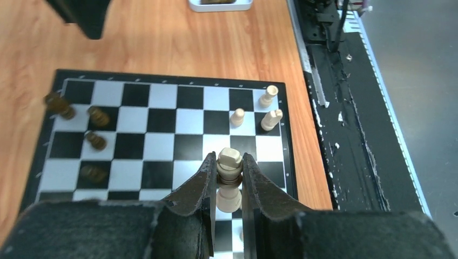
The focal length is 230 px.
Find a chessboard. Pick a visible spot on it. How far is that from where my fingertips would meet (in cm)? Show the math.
Where the fingertips would meet: at (231, 159), depth ~ 14.9 cm
Chessboard: at (169, 111), depth ~ 27.7 cm
Ahead = object depth - fingertip depth = 27.7 - 14.9 = 12.8 cm
Right of the fingertips ~ -7.4 cm
Down from the fingertips ~ -4.1 cm
Total distance = sqrt(ahead**2 + right**2 + down**2) = sqrt(12.8**2 + (-7.4)**2 + (-4.1)**2) = 15.3 cm
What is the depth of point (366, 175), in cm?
30.9
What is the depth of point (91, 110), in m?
0.235
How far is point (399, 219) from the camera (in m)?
0.034
